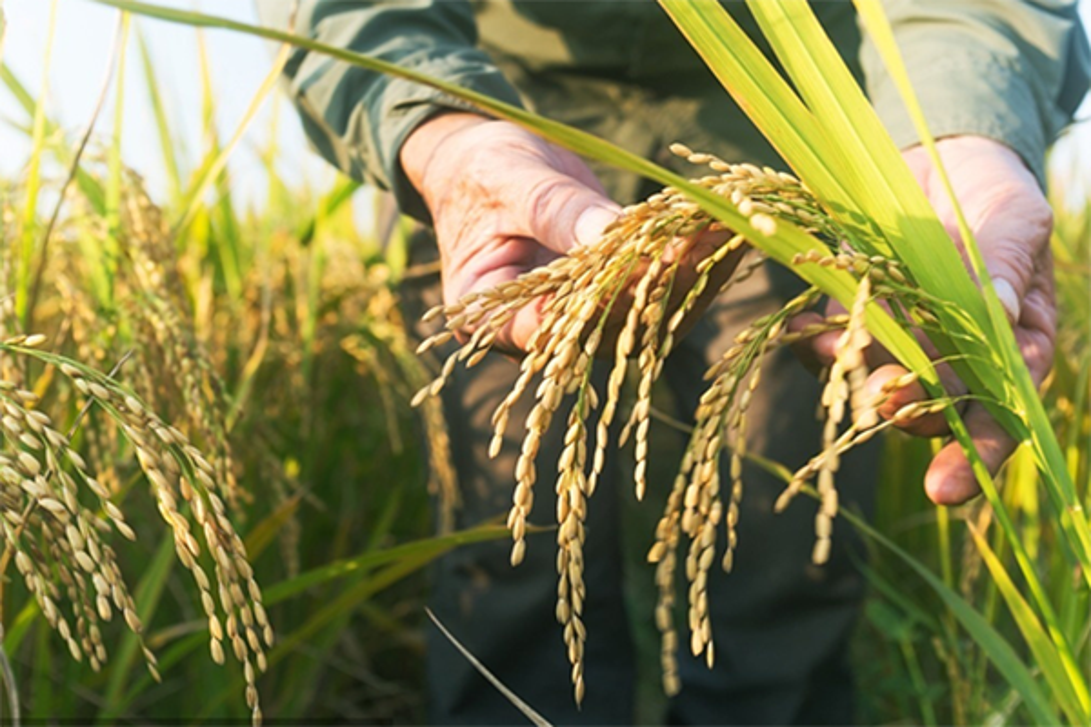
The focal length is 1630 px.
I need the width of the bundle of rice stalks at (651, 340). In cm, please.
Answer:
14.0 centimeters
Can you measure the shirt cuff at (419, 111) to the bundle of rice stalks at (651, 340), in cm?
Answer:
29.8 centimeters
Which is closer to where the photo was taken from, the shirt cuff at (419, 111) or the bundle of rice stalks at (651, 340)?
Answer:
the bundle of rice stalks
